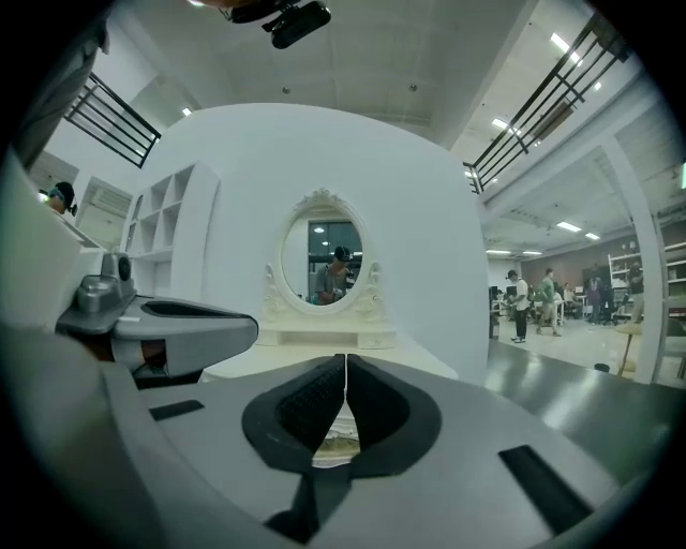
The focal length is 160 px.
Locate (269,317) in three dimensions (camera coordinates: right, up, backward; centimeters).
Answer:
(-41.7, -23.6, -80.7)

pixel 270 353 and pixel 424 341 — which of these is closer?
pixel 270 353

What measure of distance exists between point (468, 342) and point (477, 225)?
753mm

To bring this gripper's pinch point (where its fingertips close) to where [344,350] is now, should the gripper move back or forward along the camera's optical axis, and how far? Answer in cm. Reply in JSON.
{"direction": "forward", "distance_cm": 58.0}

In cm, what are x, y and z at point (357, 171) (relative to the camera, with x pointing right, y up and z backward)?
(6.7, 65.3, -91.7)

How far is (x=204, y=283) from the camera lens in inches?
34.53

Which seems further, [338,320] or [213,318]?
[338,320]

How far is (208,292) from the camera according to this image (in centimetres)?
87.2

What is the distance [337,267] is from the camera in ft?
2.930

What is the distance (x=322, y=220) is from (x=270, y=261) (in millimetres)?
381

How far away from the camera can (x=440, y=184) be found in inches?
35.81

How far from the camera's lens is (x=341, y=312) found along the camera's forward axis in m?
0.818

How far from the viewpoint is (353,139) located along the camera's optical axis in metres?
0.953

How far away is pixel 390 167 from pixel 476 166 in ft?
11.791

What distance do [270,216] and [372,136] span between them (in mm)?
918

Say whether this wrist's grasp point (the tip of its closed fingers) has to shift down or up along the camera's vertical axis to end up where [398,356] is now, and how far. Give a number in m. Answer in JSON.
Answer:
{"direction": "down", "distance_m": 0.281}

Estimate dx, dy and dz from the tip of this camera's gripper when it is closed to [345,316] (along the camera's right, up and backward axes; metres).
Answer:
(0.001, -0.167, -0.709)

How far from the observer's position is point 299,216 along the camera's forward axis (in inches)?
35.53

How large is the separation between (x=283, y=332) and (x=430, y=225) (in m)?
0.992

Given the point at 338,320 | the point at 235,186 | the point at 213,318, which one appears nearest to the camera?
the point at 213,318

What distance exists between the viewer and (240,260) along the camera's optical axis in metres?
0.884

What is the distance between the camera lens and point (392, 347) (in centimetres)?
68.0

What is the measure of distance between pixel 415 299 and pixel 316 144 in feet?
3.981

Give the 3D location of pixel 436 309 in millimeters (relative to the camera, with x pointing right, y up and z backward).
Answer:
(497, -194, -816)

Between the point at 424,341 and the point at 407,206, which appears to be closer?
the point at 424,341

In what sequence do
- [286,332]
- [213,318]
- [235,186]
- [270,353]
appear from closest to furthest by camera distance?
[213,318] → [270,353] → [286,332] → [235,186]

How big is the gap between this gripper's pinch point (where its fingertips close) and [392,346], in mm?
672
